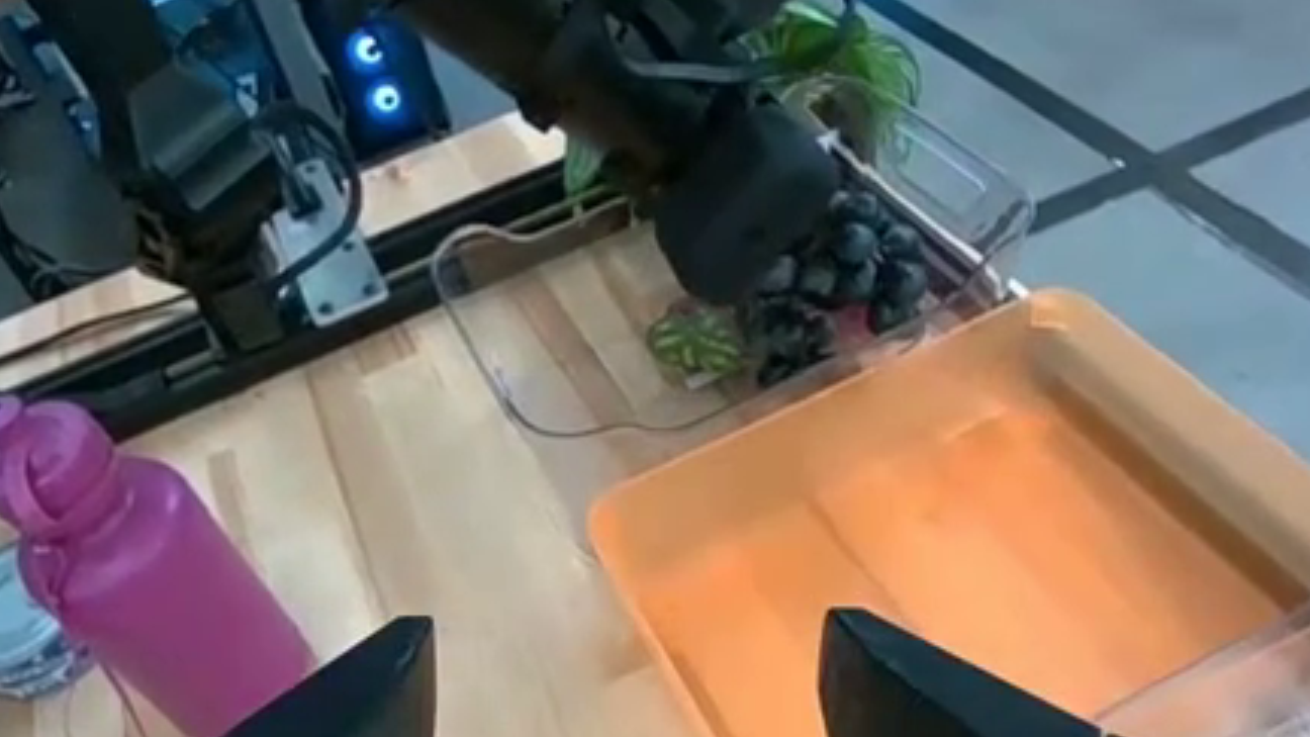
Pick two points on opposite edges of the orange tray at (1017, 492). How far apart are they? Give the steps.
Actual span ~ 25.6 cm
Edge pixels: (689, 708), (1212, 395)
Apparent span = sqrt((1212 - 689)**2 + (708 - 395)**2) = 610 px
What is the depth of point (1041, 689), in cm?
40.3
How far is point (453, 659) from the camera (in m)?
0.471
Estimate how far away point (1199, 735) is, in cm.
36.7
